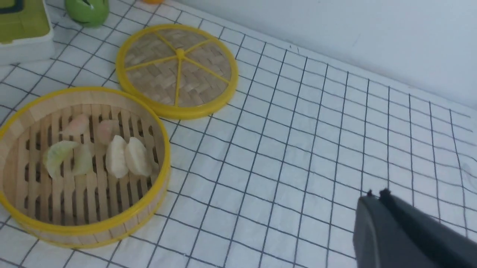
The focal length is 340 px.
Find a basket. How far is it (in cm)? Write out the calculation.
Position in the image: (160, 175)
Opposite edges: (85, 86), (85, 248)
Apparent span = 248 - 86 = 162 px
Physical span ≈ 22.9 cm
Distance from the camera = focal length × physical span / apparent span = 340 × 22.9 / 162 = 48.1 cm
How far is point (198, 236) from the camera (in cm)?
47.8
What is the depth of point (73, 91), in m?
0.492
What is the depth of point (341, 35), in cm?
69.9
